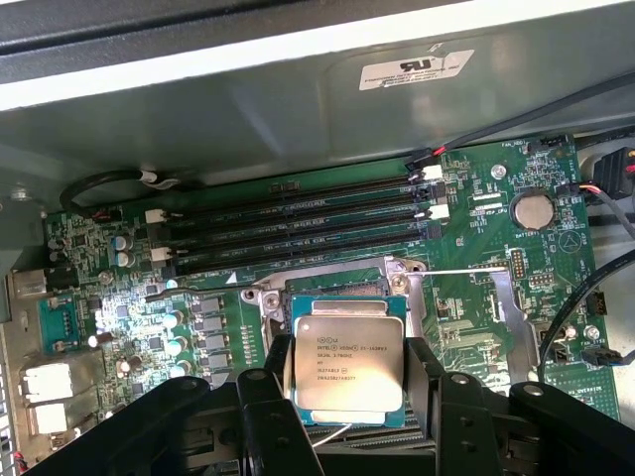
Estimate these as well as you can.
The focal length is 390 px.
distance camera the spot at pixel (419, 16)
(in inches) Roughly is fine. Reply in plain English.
Looking through the camera, the spot at pixel (419, 16) is about 3 inches away.
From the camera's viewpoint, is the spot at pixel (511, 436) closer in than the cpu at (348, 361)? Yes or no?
Yes.
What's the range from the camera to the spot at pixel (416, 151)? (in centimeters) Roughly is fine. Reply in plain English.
The range from the camera to the spot at pixel (416, 151) is 21 centimeters.
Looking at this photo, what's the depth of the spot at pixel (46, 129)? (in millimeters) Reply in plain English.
The spot at pixel (46, 129) appears at a camera distance of 120 millimeters.
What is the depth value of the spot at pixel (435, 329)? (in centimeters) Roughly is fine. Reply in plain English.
In this image, the depth of the spot at pixel (435, 329) is roughly 22 centimeters.
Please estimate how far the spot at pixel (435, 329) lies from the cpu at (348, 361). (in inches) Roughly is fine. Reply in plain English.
Between the spot at pixel (435, 329) and the cpu at (348, 361), the distance is 4 inches.
